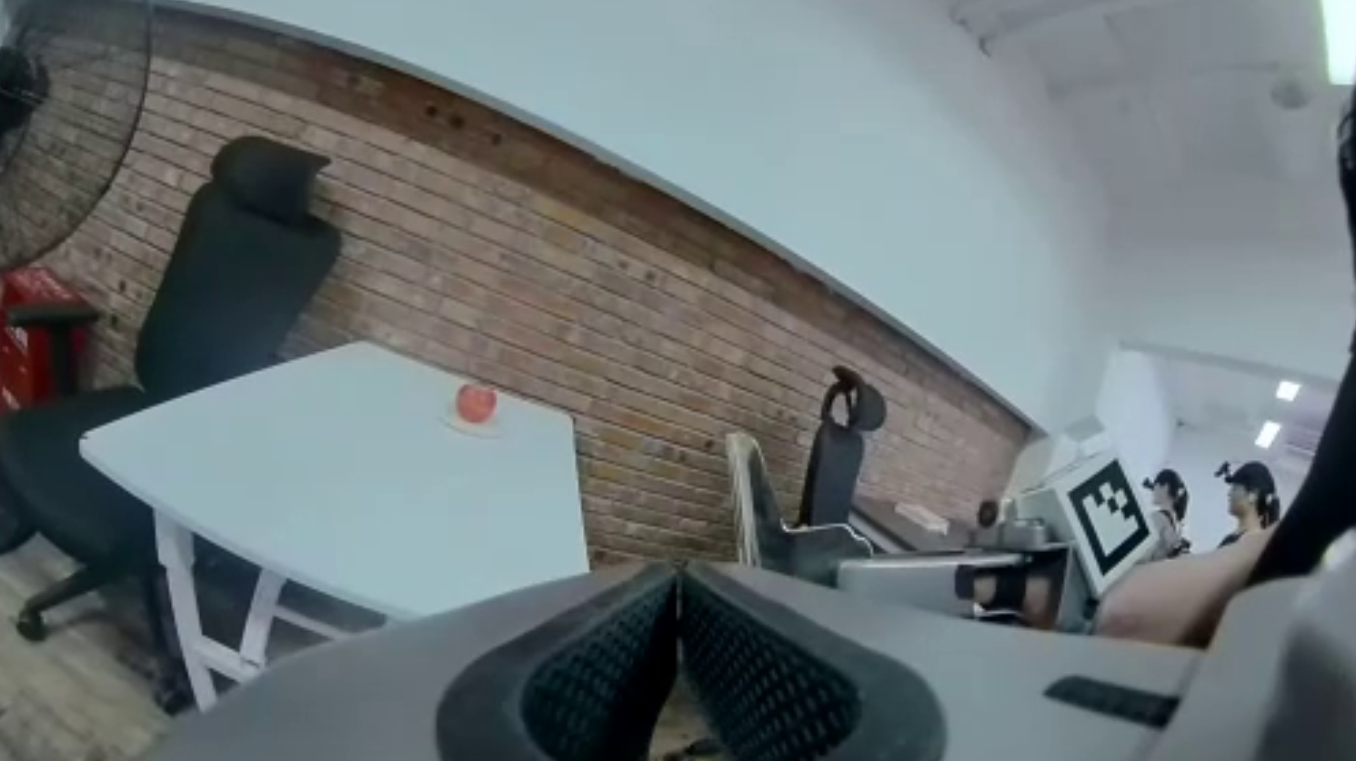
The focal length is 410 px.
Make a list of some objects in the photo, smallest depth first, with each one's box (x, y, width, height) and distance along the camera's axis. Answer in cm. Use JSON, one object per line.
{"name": "red apple", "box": [456, 385, 41, 41], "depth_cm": 76.6}
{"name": "black office chair", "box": [799, 365, 88, 161], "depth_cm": 102.5}

